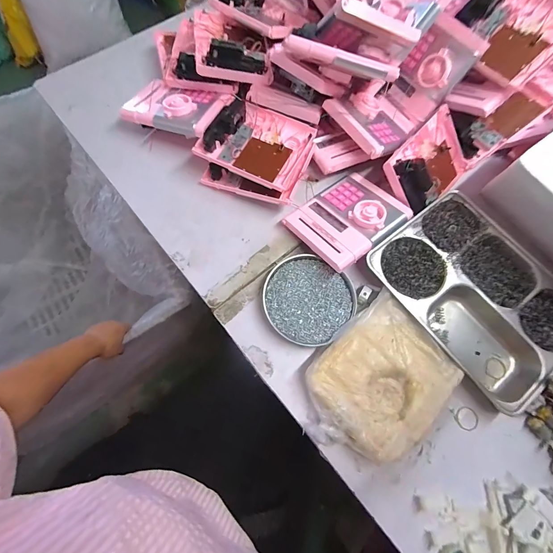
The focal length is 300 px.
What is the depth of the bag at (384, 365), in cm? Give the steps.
Edges: (428, 335), (328, 435)
Actual size ≈ 19.2 cm
Size in pixels = sqrt((428 - 328)^2 + (435 - 335)^2) = 141 px
Distance = focal length * actual size / size in pixels = 300 * 19.2 / 141 = 40.9 cm
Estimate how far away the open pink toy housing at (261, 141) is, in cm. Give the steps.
Edges: (198, 139), (295, 183)
Actual size ≈ 17.4 cm
Size in pixels = sqrt((295 - 198)^2 + (183 - 139)^2) = 107 px
Distance = focal length * actual size / size in pixels = 300 * 17.4 / 107 = 48.8 cm
